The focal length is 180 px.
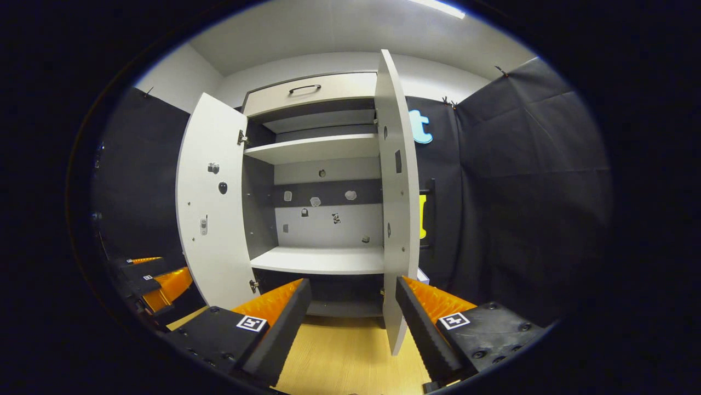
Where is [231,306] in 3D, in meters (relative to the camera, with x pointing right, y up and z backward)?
(-0.403, -0.399, -0.376)

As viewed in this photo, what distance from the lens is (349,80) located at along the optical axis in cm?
49.4

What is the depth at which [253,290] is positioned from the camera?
1.628ft

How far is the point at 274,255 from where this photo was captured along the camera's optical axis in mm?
639

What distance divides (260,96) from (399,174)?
0.648 m

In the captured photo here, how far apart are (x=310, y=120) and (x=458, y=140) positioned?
0.953 meters

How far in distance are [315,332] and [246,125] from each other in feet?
2.996

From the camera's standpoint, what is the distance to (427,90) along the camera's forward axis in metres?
1.015

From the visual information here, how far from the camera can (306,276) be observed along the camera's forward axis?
743mm

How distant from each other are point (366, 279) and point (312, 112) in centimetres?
84.2

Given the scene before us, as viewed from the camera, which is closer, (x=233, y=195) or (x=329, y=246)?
(x=233, y=195)

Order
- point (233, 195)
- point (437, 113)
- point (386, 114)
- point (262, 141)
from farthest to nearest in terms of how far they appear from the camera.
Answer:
point (437, 113) > point (262, 141) > point (233, 195) > point (386, 114)

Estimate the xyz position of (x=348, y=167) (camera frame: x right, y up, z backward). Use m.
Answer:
(-0.013, 0.170, -0.752)

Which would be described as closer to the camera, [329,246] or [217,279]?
[217,279]

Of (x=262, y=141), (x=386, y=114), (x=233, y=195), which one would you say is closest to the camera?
(x=386, y=114)

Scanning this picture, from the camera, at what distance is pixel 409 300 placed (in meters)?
0.101

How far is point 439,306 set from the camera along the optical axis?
3.28 inches

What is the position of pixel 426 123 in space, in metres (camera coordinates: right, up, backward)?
(0.488, 0.578, -0.955)

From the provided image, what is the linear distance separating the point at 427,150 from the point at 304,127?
72.5 centimetres

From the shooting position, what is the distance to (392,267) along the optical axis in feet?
1.115

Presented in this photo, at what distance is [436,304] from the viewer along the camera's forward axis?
8.6 cm

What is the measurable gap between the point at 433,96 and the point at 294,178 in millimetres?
1235

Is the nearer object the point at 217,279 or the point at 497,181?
the point at 217,279
